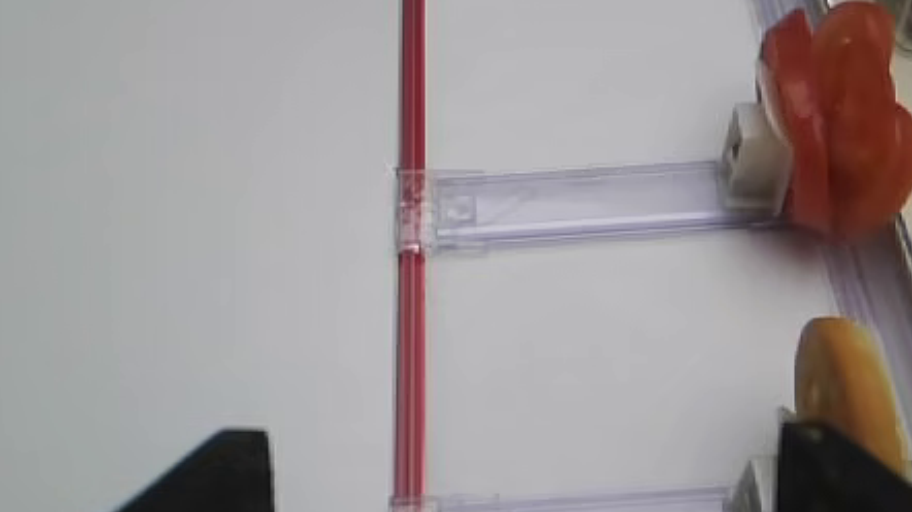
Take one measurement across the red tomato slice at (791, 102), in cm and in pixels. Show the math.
Real span ≈ 7.8 cm
Edges: (780, 21), (810, 228)
Span in pixels = √((810 − 780)² + (228 − 21)²) = 209 px
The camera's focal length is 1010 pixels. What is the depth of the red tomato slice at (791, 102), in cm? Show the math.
Depth = focal length × real span ÷ span in pixels = 1010 × 7.8 ÷ 209 = 37.7 cm
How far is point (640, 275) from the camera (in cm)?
39.2
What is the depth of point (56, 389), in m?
0.372
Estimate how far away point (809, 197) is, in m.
0.366
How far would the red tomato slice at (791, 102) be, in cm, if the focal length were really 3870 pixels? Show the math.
Depth = focal length × real span ÷ span in pixels = 3870 × 7.8 ÷ 209 = 144.4 cm
